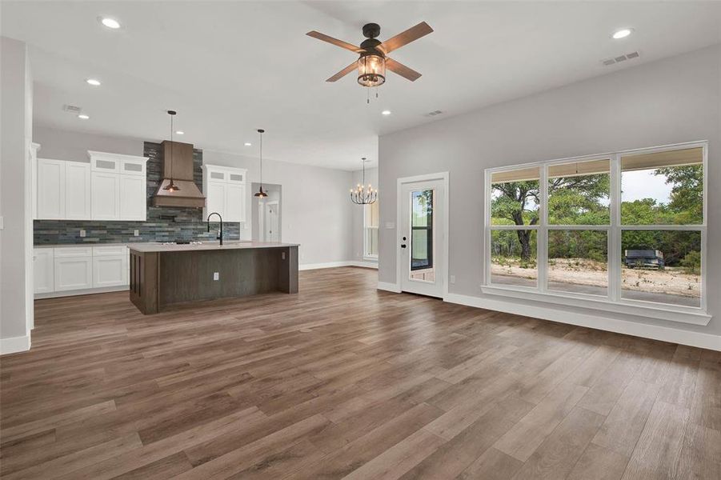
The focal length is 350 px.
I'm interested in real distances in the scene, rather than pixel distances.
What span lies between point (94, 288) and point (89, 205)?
1.52m

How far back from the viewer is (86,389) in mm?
2600

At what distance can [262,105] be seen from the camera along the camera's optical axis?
17.0 feet

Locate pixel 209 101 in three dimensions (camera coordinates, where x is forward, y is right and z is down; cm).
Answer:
(501, -216, -198)

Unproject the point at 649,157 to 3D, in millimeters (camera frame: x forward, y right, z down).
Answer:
(3898, 3208, -920)

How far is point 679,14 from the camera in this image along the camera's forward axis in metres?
2.96

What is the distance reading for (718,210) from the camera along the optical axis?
3441mm

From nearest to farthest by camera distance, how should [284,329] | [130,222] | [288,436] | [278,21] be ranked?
[288,436] → [278,21] → [284,329] → [130,222]

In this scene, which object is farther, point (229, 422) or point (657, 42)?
point (657, 42)

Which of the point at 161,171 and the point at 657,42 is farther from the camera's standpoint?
the point at 161,171

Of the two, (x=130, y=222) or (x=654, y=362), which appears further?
(x=130, y=222)

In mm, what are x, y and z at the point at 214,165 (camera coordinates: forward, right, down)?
(8148, -3381, -1737)

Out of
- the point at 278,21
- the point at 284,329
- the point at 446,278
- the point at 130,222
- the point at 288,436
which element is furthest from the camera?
the point at 130,222

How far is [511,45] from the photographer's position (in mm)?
3436

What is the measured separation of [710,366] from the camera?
3.08 meters

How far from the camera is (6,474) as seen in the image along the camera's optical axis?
5.51 feet

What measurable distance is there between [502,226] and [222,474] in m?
4.56

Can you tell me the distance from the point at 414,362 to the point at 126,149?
712 centimetres

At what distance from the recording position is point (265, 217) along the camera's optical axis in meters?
10.8

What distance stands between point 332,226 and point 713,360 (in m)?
8.69

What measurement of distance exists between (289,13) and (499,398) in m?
3.45

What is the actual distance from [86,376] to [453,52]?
14.5ft

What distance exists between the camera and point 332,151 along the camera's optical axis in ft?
27.3
